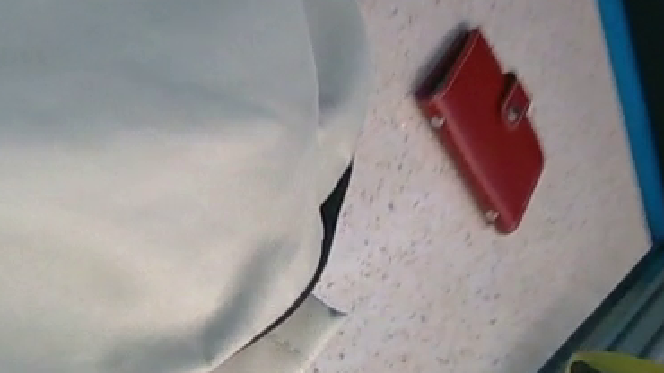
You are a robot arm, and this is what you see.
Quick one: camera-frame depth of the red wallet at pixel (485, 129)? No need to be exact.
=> 16 inches.
